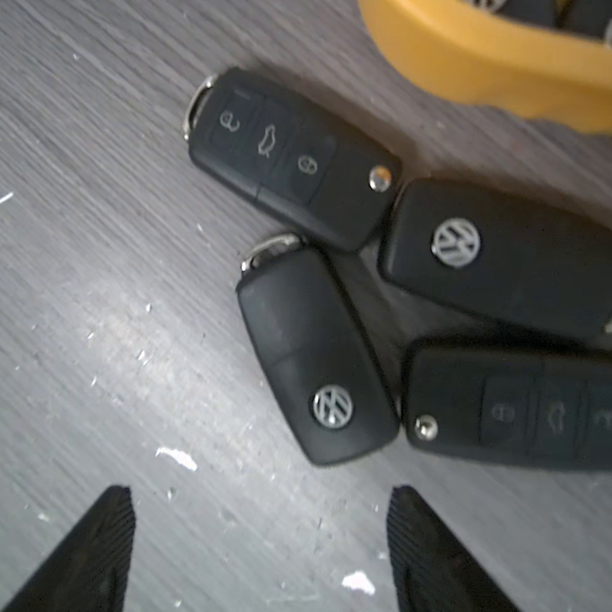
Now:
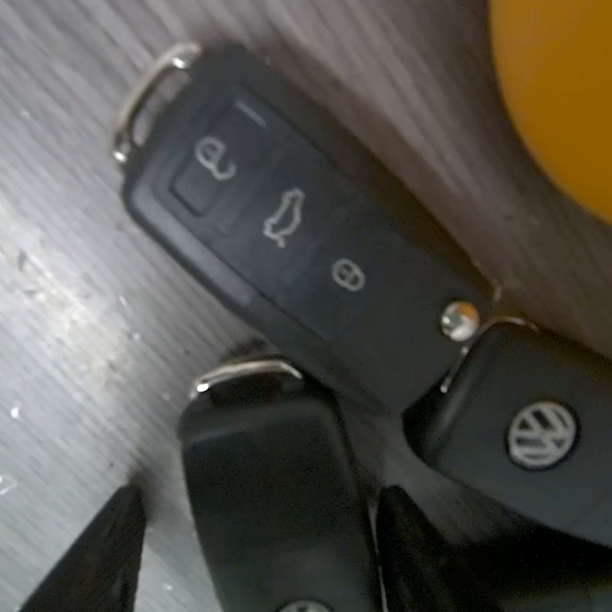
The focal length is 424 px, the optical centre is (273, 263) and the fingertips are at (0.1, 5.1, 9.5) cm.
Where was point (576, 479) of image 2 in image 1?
[491, 273]
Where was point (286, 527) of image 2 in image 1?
[308, 339]
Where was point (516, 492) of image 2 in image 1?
[452, 288]
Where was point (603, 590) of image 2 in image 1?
[556, 360]
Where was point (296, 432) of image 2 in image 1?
[300, 272]
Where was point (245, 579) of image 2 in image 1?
[288, 377]
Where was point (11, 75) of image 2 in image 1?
[134, 118]
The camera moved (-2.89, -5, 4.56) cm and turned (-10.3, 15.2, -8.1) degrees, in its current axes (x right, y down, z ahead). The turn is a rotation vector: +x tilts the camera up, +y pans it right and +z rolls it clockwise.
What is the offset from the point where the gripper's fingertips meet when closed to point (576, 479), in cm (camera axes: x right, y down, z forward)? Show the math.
In image 1: (491, 273)
Lens distortion: small
With the camera's turn undone = (491, 273) rotated by (10.3, -15.2, 8.1) degrees = (366, 219)
Parallax in y = 219 - 479 = -260 px
Pixels from centre = 219 - 263 = -44 px
Depth = (focal length * move down - pixels from centre * move ahead) / parallax = (424 * (-5) - (-44) * 4.56) / (-260) = (-2120 - (-200.64)) / (-260) = -1919.36 / (-260) = 7.4 cm
Right of the camera ≈ 5.3 cm
Down from the camera ≈ 3.5 cm
From the fingertips = (right, down, depth) - fingertips = (5.3, 3.5, 7.4) - (0.1, 5.1, 9.5) = (5.2, -1.6, -2.1) cm
Is that point where the fingertips would close? no
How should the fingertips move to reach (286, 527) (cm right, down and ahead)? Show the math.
In image 1: (308, 339)
Lens distortion: small
With the camera's turn undone = (308, 339) rotated by (10.3, -15.2, 8.1) degrees = (189, 259)
Parallax in y = 259 - 527 = -268 px
Pixels from centre = 259 - 263 = -4 px
Depth = (focal length * move down - pixels from centre * move ahead) / parallax = (424 * (-5) - (-4) * 4.56) / (-268) = (-2120 - (-18.24)) / (-268) = -2101.76 / (-268) = 7.8 cm
Right of the camera ≈ 0.2 cm
Down from the camera ≈ 4.6 cm
From the fingertips = (right, down, depth) - fingertips = (0.2, 4.6, 7.8) - (0.1, 5.1, 9.5) = (0.1, -0.5, -1.7) cm
Is that point where the fingertips would close? maybe
